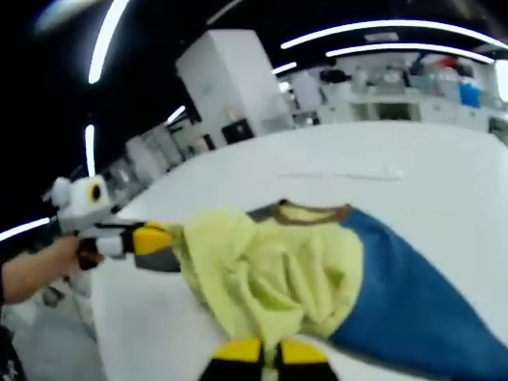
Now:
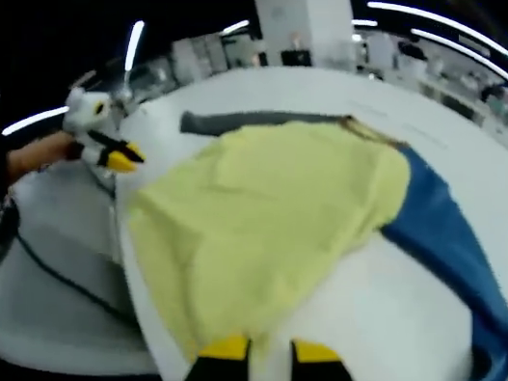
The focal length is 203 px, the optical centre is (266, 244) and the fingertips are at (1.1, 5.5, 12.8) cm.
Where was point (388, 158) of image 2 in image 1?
[333, 238]
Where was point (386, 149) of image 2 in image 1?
[327, 228]
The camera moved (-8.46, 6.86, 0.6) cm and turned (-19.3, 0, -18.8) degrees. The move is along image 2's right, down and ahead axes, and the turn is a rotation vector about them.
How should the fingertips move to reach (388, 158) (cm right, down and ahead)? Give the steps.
Match in image 1: (333, 238)
Lens distortion: too large to triangulate
Estimated depth ≈ 21.5 cm
Right of the camera ≈ 16.2 cm
Down from the camera ≈ -11.4 cm
From the fingertips = (right, down, depth) - fingertips = (16.2, -11.4, 21.5) - (1.1, 5.5, 12.8) = (15.1, -16.9, 8.7) cm
Between the fingers? no
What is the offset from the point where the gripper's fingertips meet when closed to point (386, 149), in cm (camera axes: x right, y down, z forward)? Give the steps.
Match in image 1: (327, 228)
Lens distortion: too large to triangulate
Estimated depth ≈ 22.8 cm
Right of the camera ≈ 16.9 cm
Down from the camera ≈ -13.5 cm
From the fingertips = (right, down, depth) - fingertips = (16.9, -13.5, 22.8) - (1.1, 5.5, 12.8) = (15.8, -19.0, 10.0) cm
Between the fingers? no
